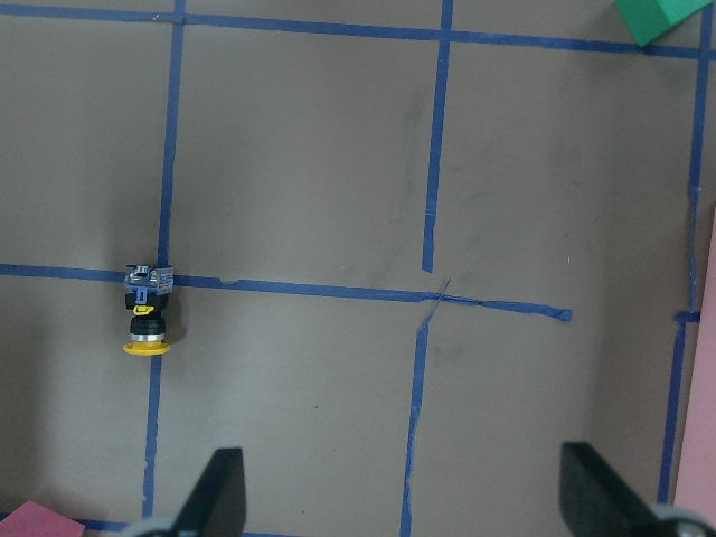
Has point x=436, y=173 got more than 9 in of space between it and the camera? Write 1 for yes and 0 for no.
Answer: 1
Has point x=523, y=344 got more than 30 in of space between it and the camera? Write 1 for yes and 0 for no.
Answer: 0
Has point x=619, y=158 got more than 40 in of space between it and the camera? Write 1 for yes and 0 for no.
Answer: 0
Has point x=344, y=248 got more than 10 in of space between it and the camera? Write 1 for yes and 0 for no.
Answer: 1
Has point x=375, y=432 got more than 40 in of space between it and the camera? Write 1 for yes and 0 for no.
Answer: 0
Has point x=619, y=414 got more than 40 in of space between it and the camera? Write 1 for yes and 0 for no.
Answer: 0
